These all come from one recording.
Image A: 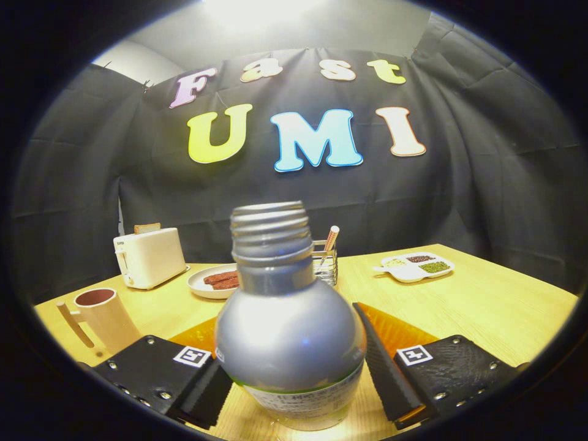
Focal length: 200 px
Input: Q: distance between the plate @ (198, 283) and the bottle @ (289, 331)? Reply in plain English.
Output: 18 inches
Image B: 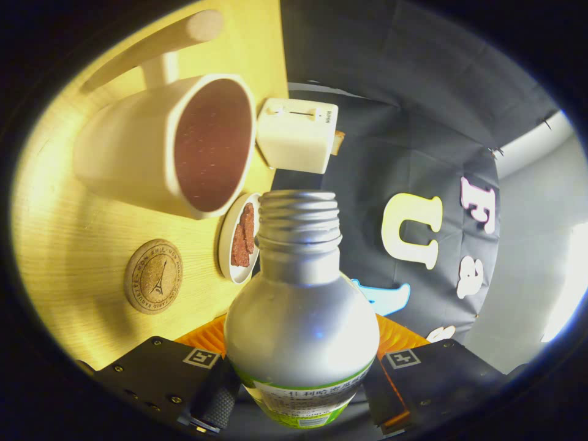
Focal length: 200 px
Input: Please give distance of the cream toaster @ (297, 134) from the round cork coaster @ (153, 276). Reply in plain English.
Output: Approximately 13 inches.
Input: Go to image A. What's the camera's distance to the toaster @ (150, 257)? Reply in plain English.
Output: The depth is 17 inches.
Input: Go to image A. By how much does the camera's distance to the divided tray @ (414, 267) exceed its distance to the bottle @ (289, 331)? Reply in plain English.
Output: The divided tray @ (414, 267) sits 13 inches further back.
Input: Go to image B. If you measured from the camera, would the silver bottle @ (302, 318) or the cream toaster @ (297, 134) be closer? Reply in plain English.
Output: The silver bottle, it seems.
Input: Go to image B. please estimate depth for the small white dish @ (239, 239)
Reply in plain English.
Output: Approximately 15 inches.
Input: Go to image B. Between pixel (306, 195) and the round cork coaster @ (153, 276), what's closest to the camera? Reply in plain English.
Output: Pretty sure it's pixel (306, 195).
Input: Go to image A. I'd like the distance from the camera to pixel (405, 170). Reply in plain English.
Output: Approximately 27 inches.
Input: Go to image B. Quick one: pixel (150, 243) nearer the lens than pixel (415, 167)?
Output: Yes
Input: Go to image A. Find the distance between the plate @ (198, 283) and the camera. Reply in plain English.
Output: Somewhere near 17 inches.
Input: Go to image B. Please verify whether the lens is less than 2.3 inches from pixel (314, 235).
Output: No
